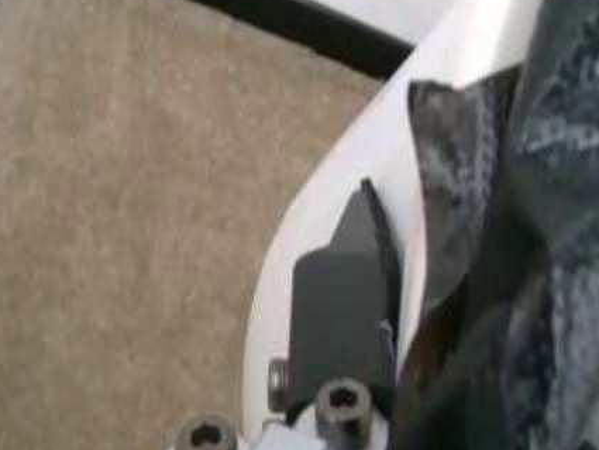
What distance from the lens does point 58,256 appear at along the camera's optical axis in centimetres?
61.4

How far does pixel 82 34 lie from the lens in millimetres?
754

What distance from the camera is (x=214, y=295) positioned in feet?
2.14

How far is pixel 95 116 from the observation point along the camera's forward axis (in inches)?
27.84

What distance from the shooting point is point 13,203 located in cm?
62.3

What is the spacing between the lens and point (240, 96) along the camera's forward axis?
0.80 metres

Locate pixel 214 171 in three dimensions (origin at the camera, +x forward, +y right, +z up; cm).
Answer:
(72.8, -8.7, 4.3)

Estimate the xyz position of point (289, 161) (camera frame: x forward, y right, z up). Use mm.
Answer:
(775, -9, 54)

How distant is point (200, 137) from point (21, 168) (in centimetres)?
18.4

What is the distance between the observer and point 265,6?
0.85 m

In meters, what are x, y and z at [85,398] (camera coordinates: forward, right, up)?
(0.558, -0.171, -0.104)

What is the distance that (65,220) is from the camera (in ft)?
2.08

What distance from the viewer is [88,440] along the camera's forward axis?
1.777 feet
